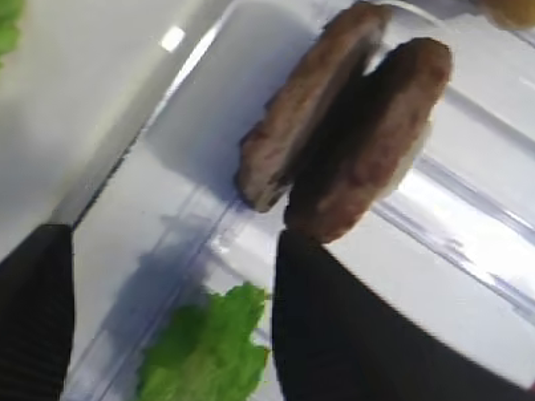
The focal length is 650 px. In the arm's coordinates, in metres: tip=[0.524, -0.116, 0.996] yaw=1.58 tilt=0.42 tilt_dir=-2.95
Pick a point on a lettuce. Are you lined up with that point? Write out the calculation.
Lettuce: at (203, 365)
Where the gripper would land: (210, 194)
Gap right in the picture ≈ -0.001 m
Gap up in the picture ≈ -0.062 m
Picture right, in the arm's axes = (cos(yaw), sin(yaw)) = (cos(1.58), sin(1.58)) = (-0.009, 1.000)
Picture up, in the arm's axes = (-sin(yaw), cos(yaw)) = (-1.000, -0.009)
Move = gap right * picture right + gap up * picture up = -0.001 * (-0.009, 1.000) + (-0.062) * (-1.000, -0.009) = (0.062, 0.000) m
Goal = tip + move = (0.524, -0.116) + (0.062, 0.000) = (0.586, -0.116) m
Distance to move = sqrt(0.062^2 + 0.000^2) = 0.062 m
Lined up (within 0.02 m)? 0.062 >= 0.02, so no
